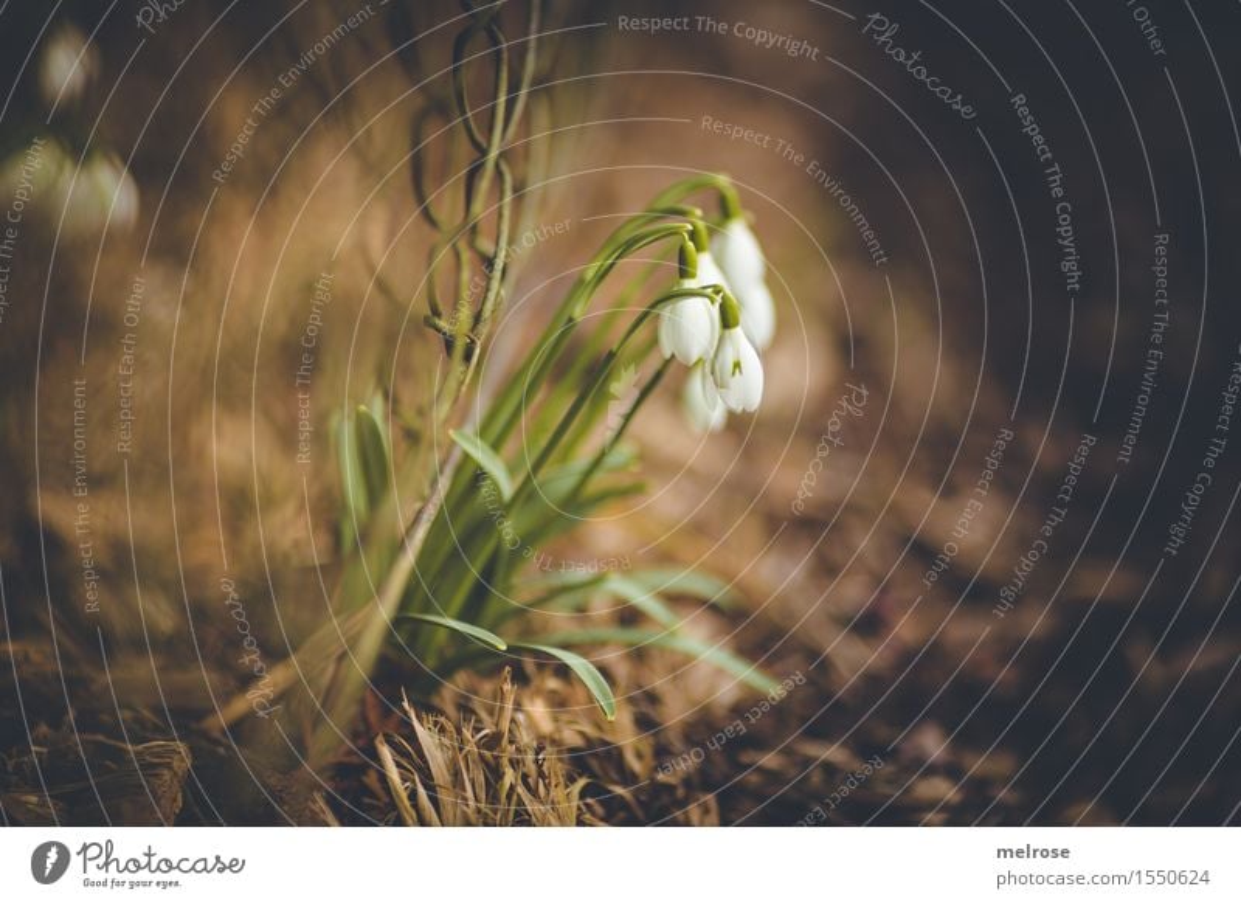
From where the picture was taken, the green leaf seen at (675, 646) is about 0.282 m away.
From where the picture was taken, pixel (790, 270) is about 0.315 m away.
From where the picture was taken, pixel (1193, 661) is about 0.290 m away.
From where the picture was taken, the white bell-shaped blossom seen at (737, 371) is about 0.246 m away.
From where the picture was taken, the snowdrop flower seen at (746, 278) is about 0.263 m away.
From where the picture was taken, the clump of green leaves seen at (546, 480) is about 0.274 m away.
